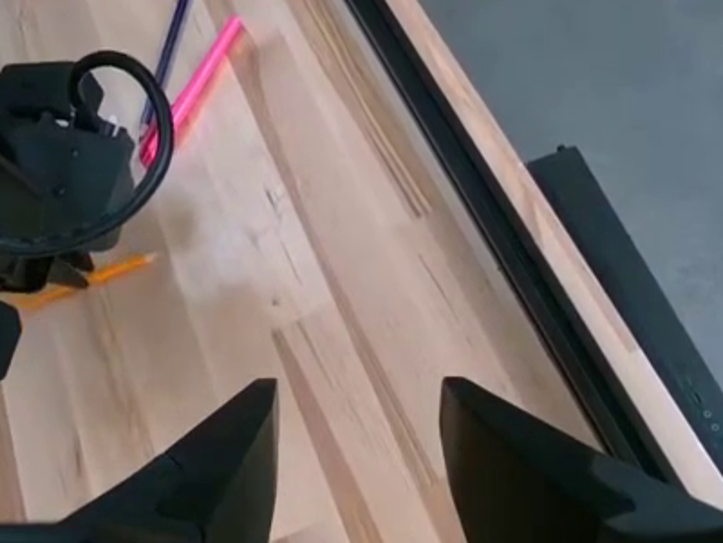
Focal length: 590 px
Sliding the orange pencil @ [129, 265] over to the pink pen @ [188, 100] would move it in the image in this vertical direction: up.
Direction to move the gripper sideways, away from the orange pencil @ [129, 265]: right.
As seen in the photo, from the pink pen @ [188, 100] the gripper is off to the right.
